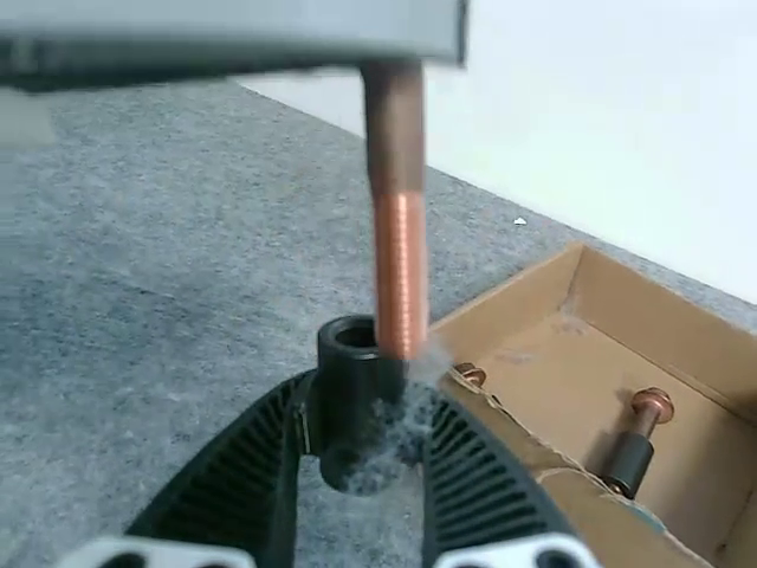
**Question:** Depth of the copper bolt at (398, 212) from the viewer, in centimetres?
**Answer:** Roughly 9.7 cm.

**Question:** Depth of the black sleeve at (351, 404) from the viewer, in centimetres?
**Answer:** Roughly 10.7 cm.

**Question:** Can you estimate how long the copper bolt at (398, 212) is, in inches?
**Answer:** I make the copper bolt at (398, 212) about 2.2 in.

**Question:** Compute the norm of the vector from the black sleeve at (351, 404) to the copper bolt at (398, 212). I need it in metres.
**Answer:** It's about 0.040 m.

